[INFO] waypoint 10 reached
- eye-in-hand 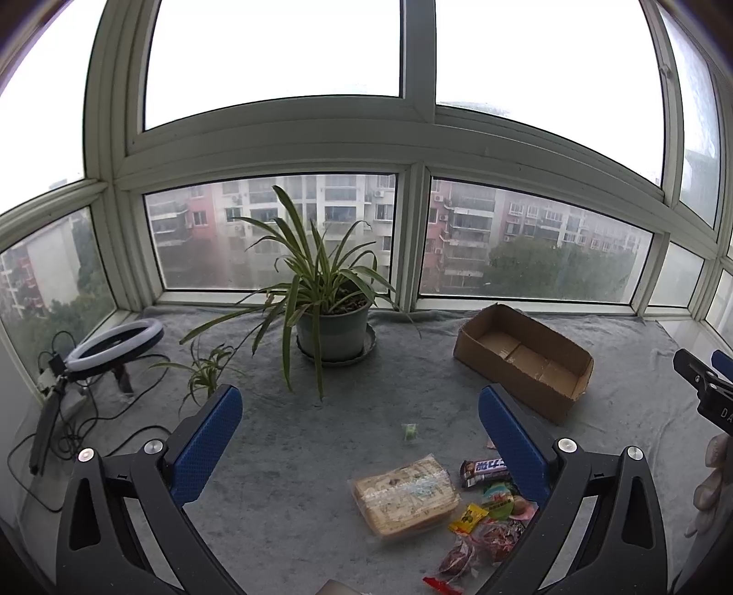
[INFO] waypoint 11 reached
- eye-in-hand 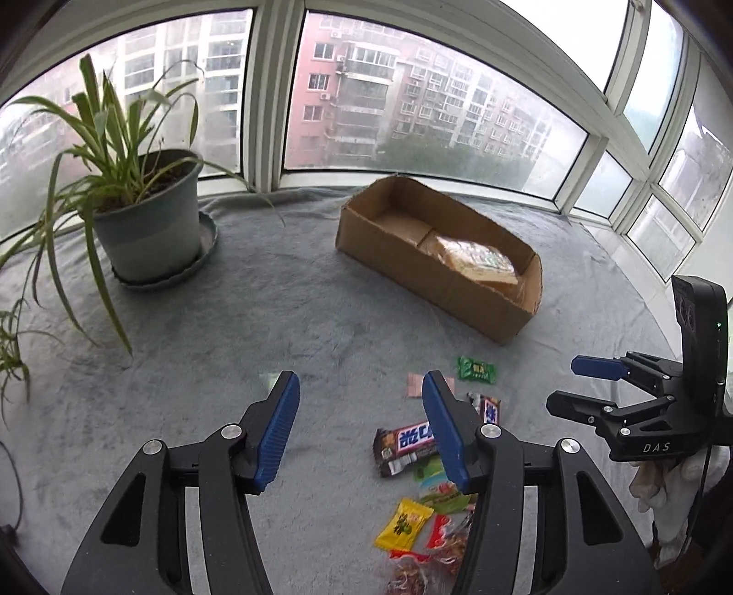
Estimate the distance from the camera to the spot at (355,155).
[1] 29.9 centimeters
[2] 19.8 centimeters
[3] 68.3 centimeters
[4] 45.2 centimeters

4

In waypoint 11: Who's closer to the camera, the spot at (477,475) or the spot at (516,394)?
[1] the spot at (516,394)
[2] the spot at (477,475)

2

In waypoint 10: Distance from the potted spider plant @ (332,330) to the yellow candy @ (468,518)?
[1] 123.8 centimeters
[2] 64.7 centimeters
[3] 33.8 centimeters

3

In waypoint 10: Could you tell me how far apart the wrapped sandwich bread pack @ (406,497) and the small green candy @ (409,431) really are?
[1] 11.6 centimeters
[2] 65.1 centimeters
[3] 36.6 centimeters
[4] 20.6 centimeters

1

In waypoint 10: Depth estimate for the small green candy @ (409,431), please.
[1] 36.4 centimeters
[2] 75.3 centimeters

1

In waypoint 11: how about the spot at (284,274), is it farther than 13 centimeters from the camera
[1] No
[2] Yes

2

